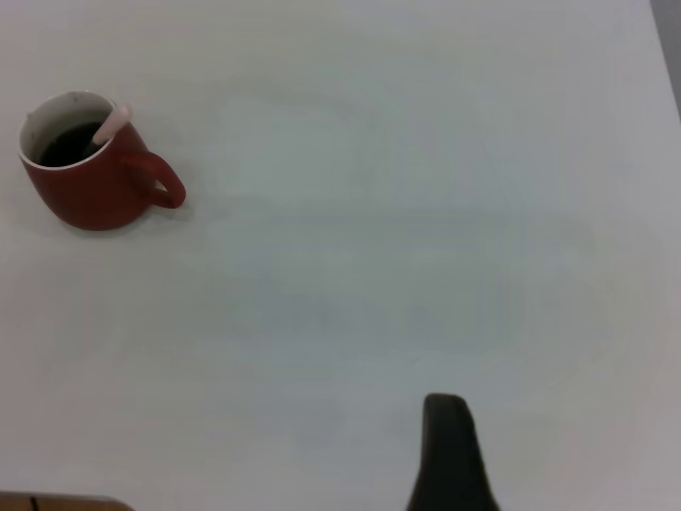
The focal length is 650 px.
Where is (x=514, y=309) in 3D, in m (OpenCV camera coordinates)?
(0.146, 0.039, 0.528)

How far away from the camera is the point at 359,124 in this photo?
0.626 m

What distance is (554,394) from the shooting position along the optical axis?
1.621 feet

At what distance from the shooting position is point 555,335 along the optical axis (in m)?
0.517

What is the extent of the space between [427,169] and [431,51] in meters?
0.150

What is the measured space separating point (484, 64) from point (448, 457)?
0.617 m

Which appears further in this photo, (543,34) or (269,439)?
(543,34)

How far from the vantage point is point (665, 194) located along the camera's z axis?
1.902 ft

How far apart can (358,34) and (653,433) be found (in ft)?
1.533

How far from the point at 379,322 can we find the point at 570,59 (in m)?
0.352

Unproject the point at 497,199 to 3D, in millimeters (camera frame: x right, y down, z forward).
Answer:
(145, -55, 580)

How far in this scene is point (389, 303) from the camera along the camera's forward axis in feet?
1.745

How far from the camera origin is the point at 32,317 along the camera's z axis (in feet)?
1.752

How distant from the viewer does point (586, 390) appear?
49.6cm

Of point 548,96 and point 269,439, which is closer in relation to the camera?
point 269,439

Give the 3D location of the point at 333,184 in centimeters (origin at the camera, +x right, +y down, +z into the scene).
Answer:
(-0.1, -7.0, 59.2)

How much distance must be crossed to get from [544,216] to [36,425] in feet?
1.462

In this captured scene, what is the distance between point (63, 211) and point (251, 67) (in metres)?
0.243

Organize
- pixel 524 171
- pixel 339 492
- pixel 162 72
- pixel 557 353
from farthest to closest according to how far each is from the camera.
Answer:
pixel 162 72
pixel 524 171
pixel 557 353
pixel 339 492

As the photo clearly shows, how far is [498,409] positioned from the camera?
489mm

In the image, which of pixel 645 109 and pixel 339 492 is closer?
pixel 339 492

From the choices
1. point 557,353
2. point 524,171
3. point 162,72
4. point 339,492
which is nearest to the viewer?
point 339,492

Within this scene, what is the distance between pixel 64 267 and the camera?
21.90 inches
